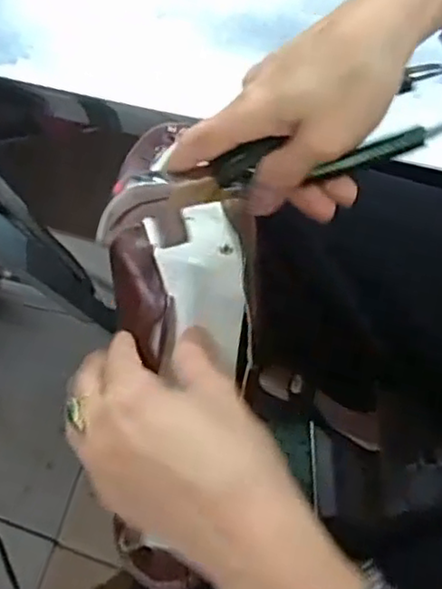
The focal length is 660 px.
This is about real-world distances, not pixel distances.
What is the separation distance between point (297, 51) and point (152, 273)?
0.518ft

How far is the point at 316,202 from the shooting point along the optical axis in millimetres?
363

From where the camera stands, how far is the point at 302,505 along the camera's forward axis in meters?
0.280

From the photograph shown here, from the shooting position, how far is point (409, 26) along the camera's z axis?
272 mm

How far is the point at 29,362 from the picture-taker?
4.521 ft

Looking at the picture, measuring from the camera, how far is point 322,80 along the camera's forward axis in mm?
281

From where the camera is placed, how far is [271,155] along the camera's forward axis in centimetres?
32.0

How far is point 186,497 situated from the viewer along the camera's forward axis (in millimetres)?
278

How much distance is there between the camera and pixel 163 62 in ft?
1.874

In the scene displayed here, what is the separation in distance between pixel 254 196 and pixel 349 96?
7.8 centimetres

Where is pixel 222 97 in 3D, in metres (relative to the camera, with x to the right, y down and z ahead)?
(0.001, -0.172, 0.545)

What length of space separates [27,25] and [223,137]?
372 mm

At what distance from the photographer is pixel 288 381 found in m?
0.856

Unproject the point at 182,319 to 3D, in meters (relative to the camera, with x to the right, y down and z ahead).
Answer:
(-0.021, 0.010, 0.377)

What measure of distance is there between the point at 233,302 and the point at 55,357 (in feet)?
3.568

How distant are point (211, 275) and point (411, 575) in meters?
0.241

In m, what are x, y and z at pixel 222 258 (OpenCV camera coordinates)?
(0.001, -0.024, 0.387)
